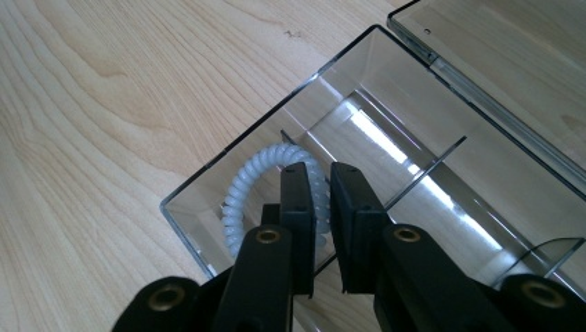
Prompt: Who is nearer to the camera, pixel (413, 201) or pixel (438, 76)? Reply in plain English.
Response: Of the two, pixel (413, 201) and pixel (438, 76), the one nearest the camera is pixel (438, 76).

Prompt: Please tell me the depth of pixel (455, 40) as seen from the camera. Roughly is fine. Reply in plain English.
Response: Pixel (455, 40) is at a depth of 17 centimeters.

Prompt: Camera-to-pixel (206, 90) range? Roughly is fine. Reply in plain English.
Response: Pixel (206, 90) has a depth from the camera of 19 centimeters.

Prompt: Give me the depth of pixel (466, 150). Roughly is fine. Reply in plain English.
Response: The distance between the lens and pixel (466, 150) is 16 centimeters.

